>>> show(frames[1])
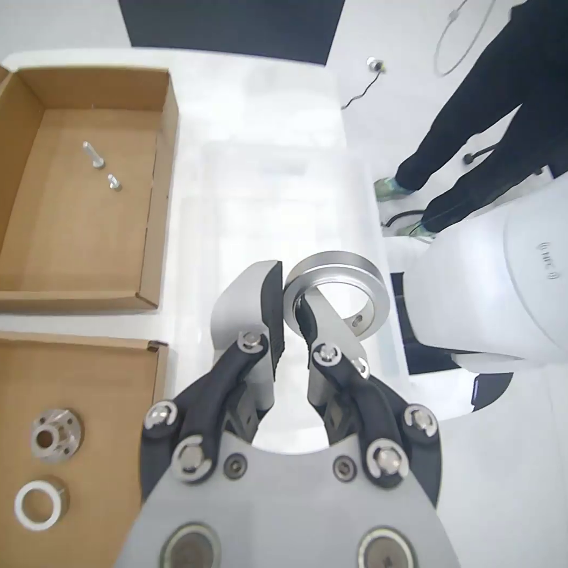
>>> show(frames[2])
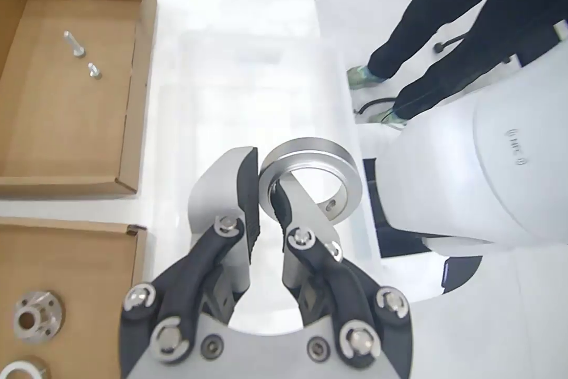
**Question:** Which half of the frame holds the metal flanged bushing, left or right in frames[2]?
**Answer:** left

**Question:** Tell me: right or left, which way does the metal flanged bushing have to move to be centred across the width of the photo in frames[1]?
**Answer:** right

